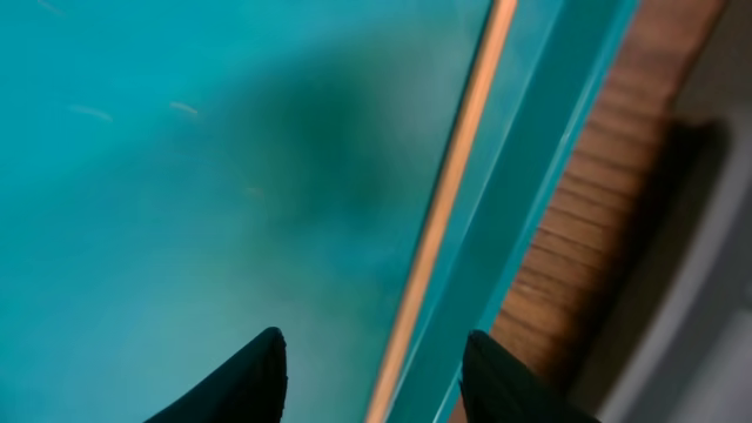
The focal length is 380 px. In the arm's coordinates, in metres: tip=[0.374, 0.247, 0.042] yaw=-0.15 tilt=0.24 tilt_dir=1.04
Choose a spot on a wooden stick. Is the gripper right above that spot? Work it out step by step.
Wooden stick: pixel (405, 323)
Spot straight below the gripper: (361, 279)
Offset right in the image: about 0.017 m
Offset up in the image: about -0.017 m
Image right, in the arm's axes = (cos(yaw), sin(yaw)) = (cos(-0.15), sin(-0.15)) = (0.989, -0.149)
Image up, in the arm's axes = (-sin(yaw), cos(yaw)) = (0.149, 0.989)
Move = offset right * image right + offset up * image up = 0.017 * (0.989, -0.149) + (-0.017) * (0.149, 0.989) = (0.014, -0.019) m
Goal = tip + move = (0.374, 0.247) + (0.014, -0.019) = (0.388, 0.228) m
Length of the move = sqrt(0.014^2 + (-0.019)^2) = 0.024 m
Lined up (within 0.02 m)? 0.024 >= 0.02, so no
